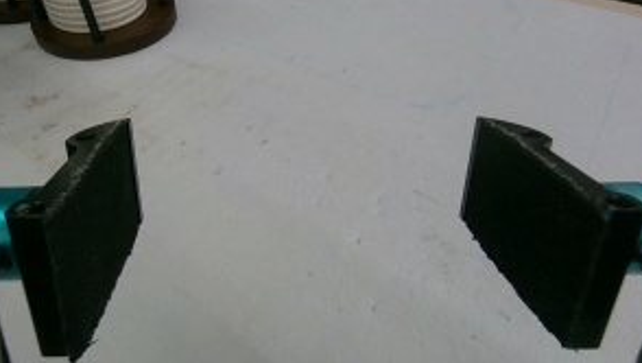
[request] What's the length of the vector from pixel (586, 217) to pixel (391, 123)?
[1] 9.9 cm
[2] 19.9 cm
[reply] [2] 19.9 cm
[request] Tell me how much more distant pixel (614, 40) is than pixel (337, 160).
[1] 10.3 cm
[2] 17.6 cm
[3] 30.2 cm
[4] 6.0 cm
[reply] [1] 10.3 cm
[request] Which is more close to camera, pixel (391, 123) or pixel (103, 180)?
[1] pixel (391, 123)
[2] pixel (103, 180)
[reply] [2] pixel (103, 180)
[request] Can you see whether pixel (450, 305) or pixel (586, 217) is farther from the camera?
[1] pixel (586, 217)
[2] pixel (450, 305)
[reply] [2] pixel (450, 305)
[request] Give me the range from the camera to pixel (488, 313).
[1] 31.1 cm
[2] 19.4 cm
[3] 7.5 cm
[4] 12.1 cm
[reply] [2] 19.4 cm
